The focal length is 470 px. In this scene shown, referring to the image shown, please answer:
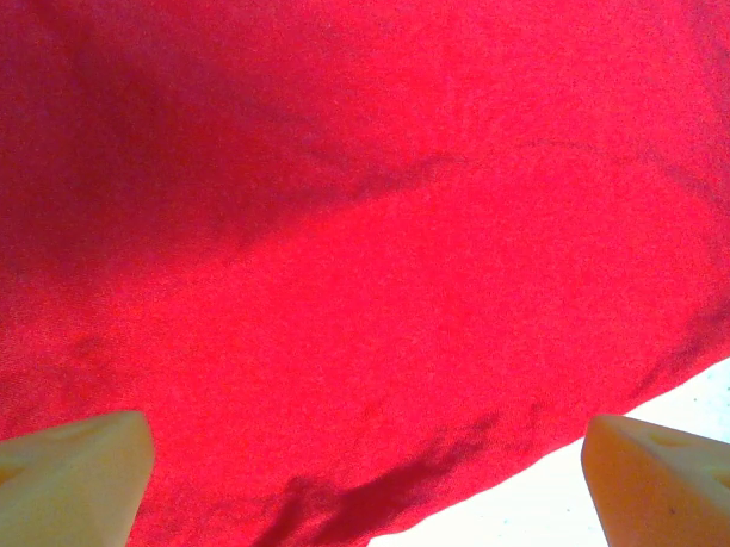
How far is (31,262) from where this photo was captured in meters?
0.147

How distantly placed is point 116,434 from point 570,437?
229 mm

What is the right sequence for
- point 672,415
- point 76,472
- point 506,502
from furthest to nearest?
1. point 672,415
2. point 506,502
3. point 76,472

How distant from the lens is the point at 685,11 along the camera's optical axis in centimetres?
27.3

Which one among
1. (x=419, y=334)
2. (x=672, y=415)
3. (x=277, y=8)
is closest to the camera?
(x=277, y=8)

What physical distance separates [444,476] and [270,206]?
0.464 ft

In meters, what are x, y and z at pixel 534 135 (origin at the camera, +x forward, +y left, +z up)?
(0.240, -0.088, 0.072)

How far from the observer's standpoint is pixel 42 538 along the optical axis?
0.213ft

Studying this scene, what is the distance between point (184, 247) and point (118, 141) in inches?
1.67

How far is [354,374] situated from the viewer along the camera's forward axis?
197mm

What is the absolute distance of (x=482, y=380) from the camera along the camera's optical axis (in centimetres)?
22.2

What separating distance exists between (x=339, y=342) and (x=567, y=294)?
0.130 meters

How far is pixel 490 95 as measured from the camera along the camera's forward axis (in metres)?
0.228

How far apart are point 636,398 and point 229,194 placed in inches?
9.46

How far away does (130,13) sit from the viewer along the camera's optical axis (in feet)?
0.519

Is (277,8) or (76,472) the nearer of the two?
(76,472)

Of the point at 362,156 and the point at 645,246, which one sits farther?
the point at 645,246

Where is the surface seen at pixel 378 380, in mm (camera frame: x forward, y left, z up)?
(201, -6, -46)

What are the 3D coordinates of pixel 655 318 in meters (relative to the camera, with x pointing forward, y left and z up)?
(0.263, -0.165, -0.026)

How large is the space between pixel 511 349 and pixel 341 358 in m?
0.090

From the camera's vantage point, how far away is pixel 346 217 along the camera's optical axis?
0.628 feet

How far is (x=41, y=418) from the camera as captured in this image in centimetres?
14.8

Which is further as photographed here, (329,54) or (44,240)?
(329,54)
